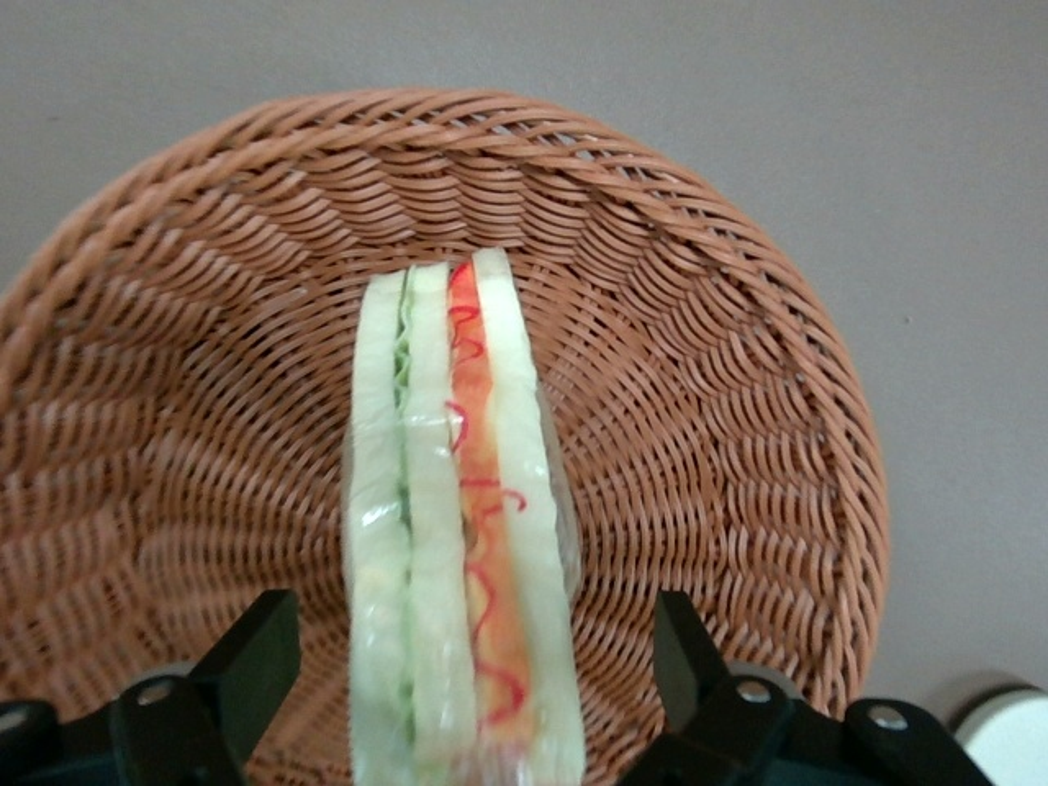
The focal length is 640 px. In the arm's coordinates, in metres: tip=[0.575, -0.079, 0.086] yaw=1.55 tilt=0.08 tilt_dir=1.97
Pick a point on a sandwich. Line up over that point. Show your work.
Sandwich: pixel (460, 539)
Going straight down, the gripper lands at: (481, 604)
Offset right in the image: about -0.004 m
Offset up in the image: about 0.023 m
Image right, in the arm's axes = (cos(yaw), sin(yaw)) = (cos(1.55), sin(1.55)) = (0.021, 1.000)
Image up, in the arm's axes = (-sin(yaw), cos(yaw)) = (-1.000, 0.021)
Move = offset right * image right + offset up * image up = -0.004 * (0.021, 1.000) + 0.023 * (-1.000, 0.021) = (-0.023, -0.004) m
Target = tip + move = (0.575, -0.079) + (-0.023, -0.004) = (0.552, -0.083) m
Length of the move = sqrt((-0.023)^2 + (-0.004)^2) = 0.023 m
Lined up to begin with (within 0.02 m)? 0.023 >= 0.02, so no
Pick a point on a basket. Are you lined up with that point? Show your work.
Basket: pixel (721, 410)
Going straight down, the gripper lands at: (481, 604)
Offset right in the image: about 0.087 m
Offset up in the image: about 0.040 m
Image right, in the arm's axes = (cos(yaw), sin(yaw)) = (cos(1.55), sin(1.55)) = (0.021, 1.000)
Image up, in the arm's axes = (-sin(yaw), cos(yaw)) = (-1.000, 0.021)
Move = offset right * image right + offset up * image up = 0.087 * (0.021, 1.000) + 0.040 * (-1.000, 0.021) = (-0.038, 0.088) m
Target = tip + move = (0.575, -0.079) + (-0.038, 0.088) = (0.537, 0.009) m
Length of the move = sqrt((-0.038)^2 + 0.088^2) = 0.096 m
Lined up (within 0.02 m)? 0.096 >= 0.02, so no
